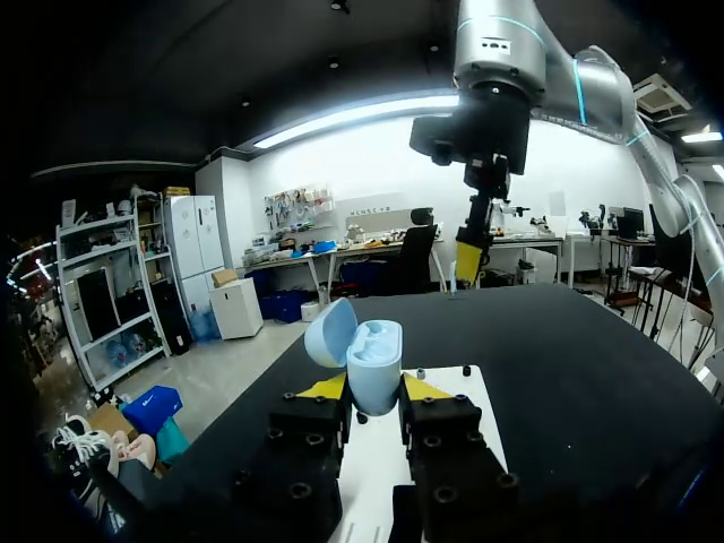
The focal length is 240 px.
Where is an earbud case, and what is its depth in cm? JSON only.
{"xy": [373, 359], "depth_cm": 9.8}
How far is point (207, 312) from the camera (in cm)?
230.3
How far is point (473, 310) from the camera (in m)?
0.502
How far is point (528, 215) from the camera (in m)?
2.420
